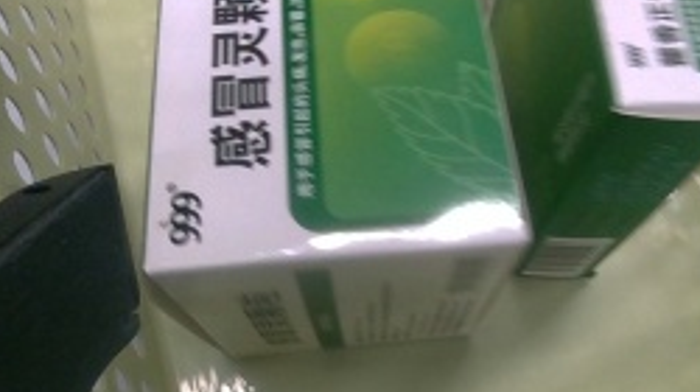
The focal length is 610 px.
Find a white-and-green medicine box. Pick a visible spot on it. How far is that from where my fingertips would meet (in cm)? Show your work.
Where the fingertips would meet: at (416, 220), depth: about 10.8 cm
White-and-green medicine box: at (337, 133), depth: about 13.0 cm
Forward = object depth - fingertip depth = 13.0 - 10.8 = 2.2 cm
Right of the fingertips: about -1.6 cm
Down from the fingertips: about -2.0 cm
Distance = sqrt(forward^2 + right^2 + down^2) = sqrt(2.2^2 + (-1.6)^2 + (-2.0)^2) = 3.4 cm
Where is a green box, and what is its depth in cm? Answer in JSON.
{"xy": [620, 66], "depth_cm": 11.7}
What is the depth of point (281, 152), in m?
0.128
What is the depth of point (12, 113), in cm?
14.3
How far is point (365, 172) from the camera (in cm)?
12.6
